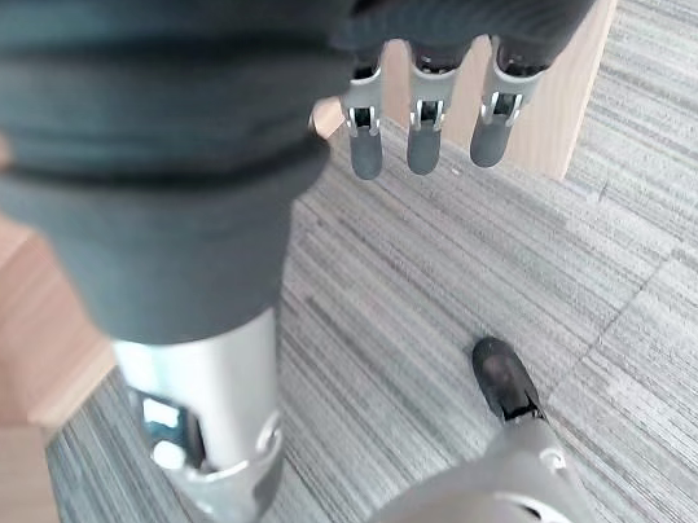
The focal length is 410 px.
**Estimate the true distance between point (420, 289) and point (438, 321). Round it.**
About 2 inches.

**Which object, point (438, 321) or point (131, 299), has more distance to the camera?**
The more distant is point (438, 321).

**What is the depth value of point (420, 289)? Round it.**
It's 24 inches away.

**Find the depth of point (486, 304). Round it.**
It's roughly 23 inches from the lens.

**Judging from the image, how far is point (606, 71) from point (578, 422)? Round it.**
Roughly 20 inches.

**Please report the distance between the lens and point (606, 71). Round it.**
Looks like 25 inches.

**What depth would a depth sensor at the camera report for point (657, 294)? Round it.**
Maybe 21 inches.

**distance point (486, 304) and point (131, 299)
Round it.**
About 22 inches.

